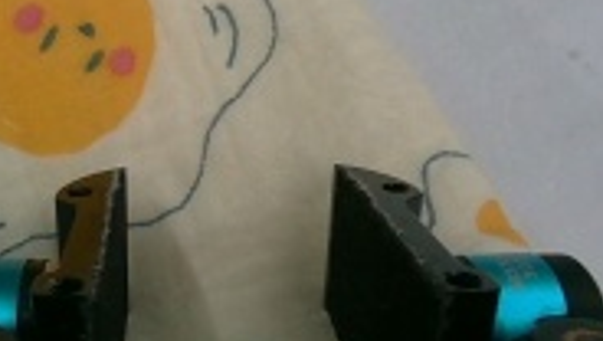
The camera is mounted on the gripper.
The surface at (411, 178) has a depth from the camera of 0.11 m.
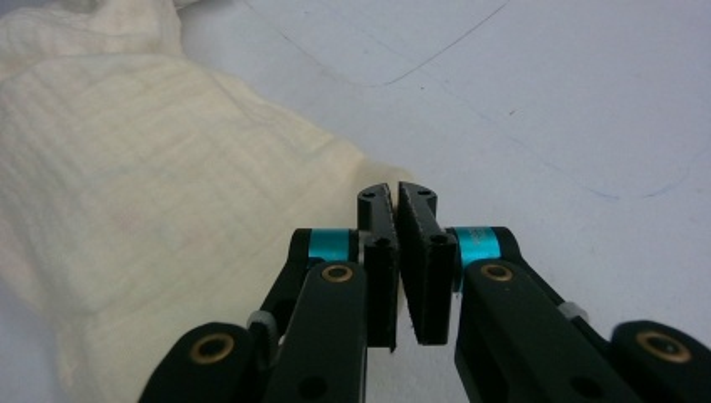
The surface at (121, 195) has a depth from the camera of 0.13 m.
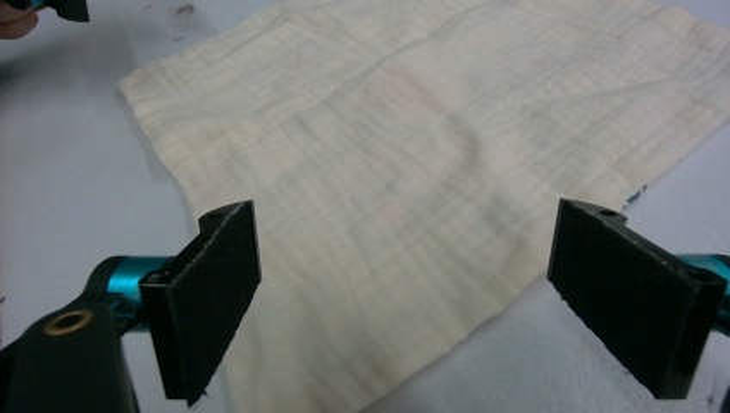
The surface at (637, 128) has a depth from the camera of 0.17 m.
